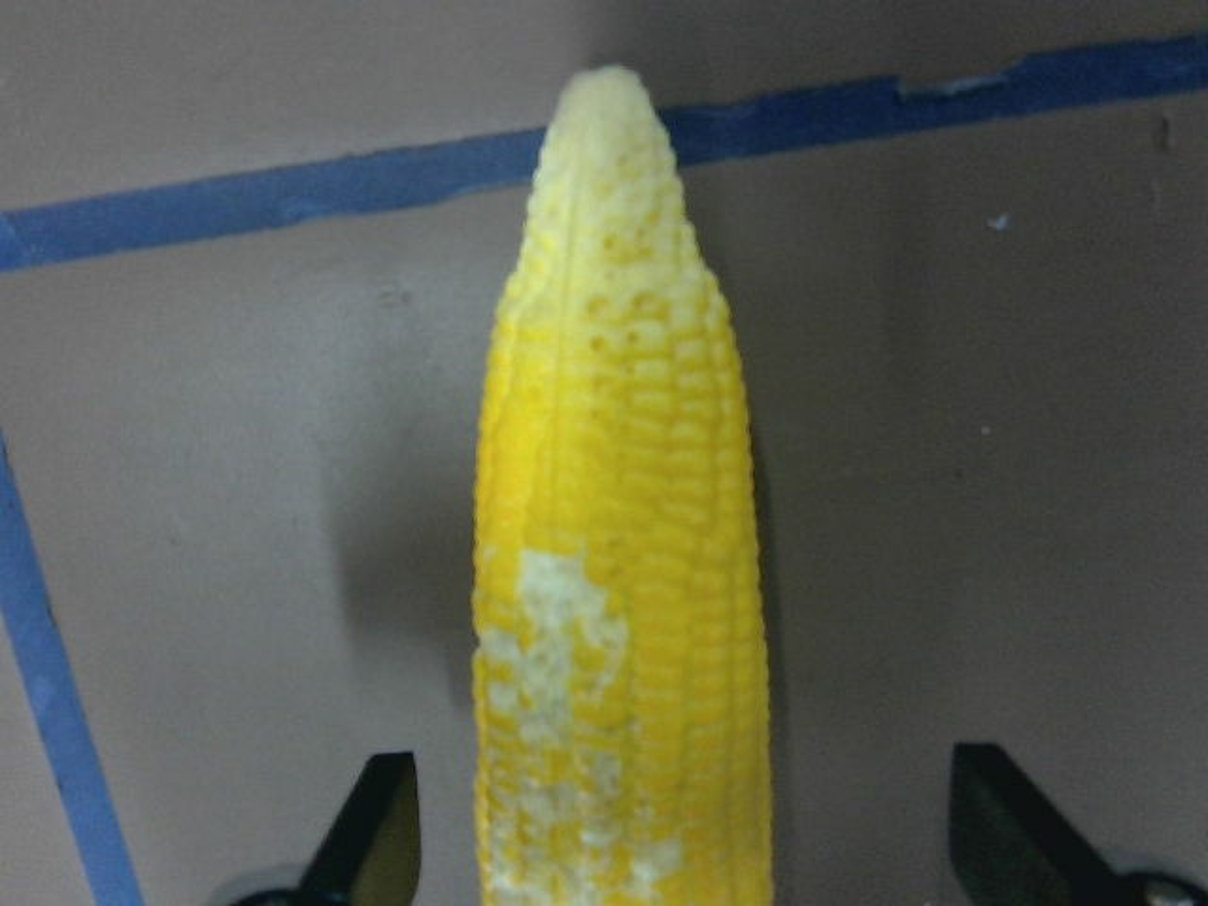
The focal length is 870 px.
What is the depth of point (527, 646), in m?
0.122
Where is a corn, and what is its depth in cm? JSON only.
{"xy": [623, 791], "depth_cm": 12.4}
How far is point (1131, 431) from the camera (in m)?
0.152
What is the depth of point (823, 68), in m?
0.138
